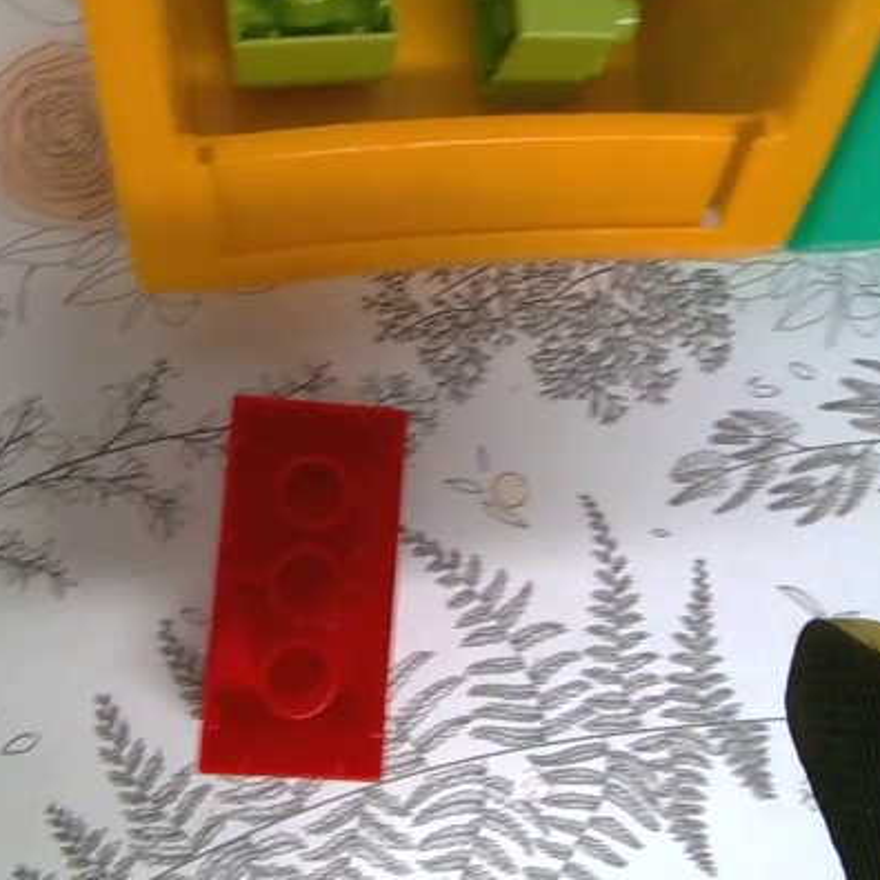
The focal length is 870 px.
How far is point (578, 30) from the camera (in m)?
0.159
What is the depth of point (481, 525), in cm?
17.7
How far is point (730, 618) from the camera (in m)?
0.180
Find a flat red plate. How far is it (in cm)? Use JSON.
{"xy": [301, 581], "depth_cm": 15.2}
